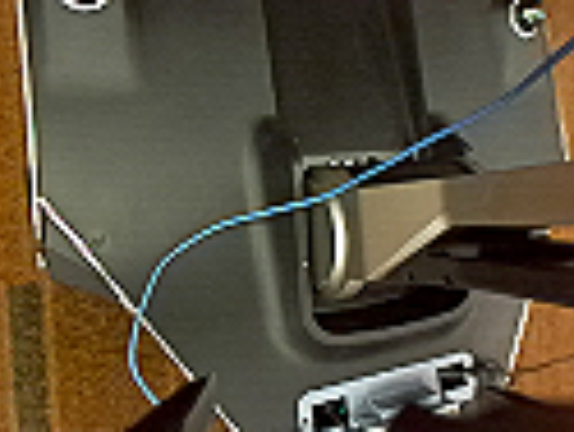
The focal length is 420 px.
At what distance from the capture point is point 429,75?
0.506 metres

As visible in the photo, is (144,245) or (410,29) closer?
(144,245)

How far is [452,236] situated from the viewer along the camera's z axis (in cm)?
30.0

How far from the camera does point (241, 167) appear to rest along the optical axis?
1.335 ft

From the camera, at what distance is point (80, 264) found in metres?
0.367

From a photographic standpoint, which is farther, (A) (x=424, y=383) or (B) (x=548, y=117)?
(B) (x=548, y=117)

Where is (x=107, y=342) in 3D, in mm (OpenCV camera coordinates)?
(-278, 196, 639)

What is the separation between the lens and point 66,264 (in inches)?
15.43

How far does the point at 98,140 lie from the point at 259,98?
158 mm

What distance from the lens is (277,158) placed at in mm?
403

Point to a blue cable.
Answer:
[236, 222]

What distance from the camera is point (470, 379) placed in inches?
19.01

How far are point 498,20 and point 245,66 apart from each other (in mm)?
353

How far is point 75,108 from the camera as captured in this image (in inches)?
14.48

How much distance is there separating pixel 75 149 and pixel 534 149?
0.553 meters

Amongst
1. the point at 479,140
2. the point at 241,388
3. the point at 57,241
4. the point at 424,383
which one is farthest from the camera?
the point at 479,140

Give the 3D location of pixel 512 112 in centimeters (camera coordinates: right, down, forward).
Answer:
(29.0, -13.4, 54.6)

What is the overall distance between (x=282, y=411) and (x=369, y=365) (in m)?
0.105
